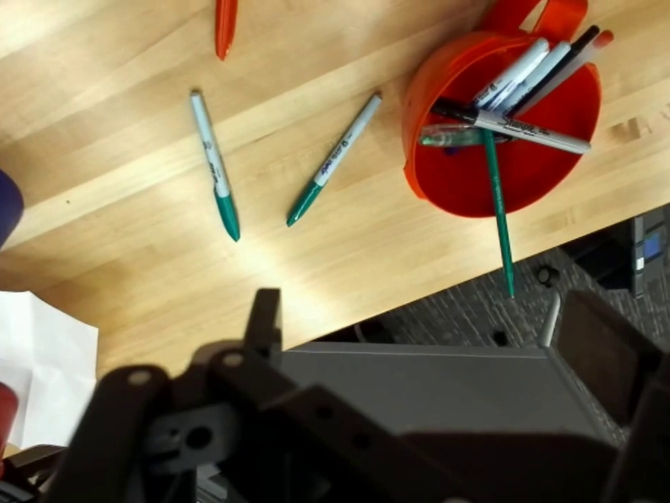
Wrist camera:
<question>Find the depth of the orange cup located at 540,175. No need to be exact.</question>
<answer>Roughly 40 cm from the viewpoint.</answer>
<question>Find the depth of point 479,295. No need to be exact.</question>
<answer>Roughly 193 cm from the viewpoint.</answer>
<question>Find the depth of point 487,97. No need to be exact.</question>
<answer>Roughly 36 cm from the viewpoint.</answer>
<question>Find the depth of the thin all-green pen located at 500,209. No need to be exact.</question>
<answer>Roughly 39 cm from the viewpoint.</answer>
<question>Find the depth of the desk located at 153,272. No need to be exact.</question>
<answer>Roughly 48 cm from the viewpoint.</answer>
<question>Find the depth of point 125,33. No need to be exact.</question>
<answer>Roughly 35 cm from the viewpoint.</answer>
